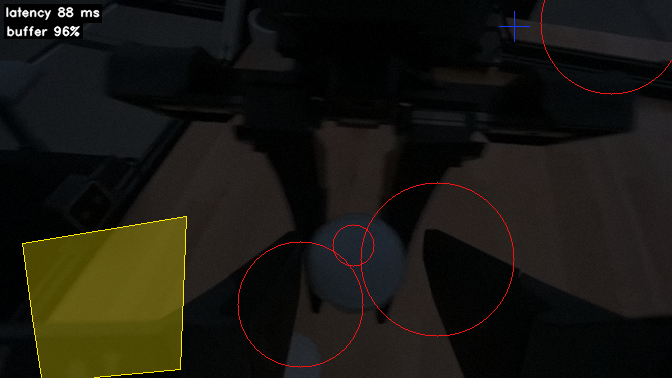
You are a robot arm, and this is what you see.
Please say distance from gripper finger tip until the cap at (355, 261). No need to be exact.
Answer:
17mm
